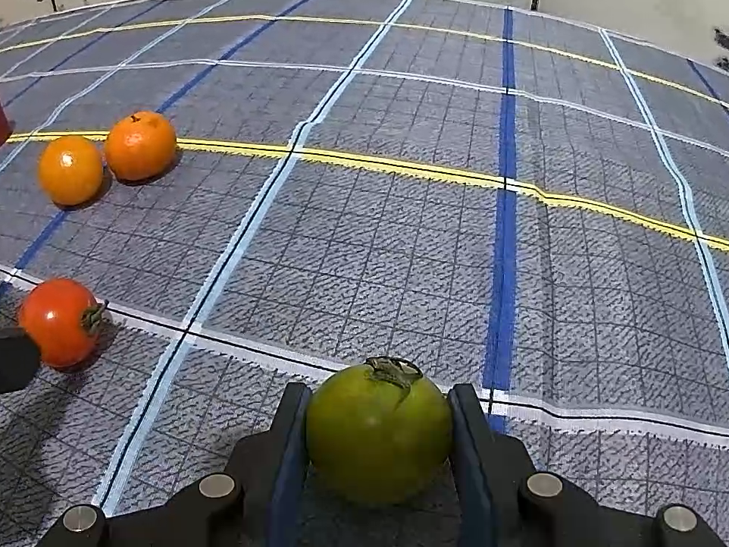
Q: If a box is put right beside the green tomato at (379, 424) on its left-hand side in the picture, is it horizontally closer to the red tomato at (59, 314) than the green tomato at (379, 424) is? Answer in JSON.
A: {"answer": "yes"}
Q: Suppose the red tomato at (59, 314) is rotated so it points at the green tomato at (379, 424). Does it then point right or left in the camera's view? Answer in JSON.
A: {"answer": "right"}
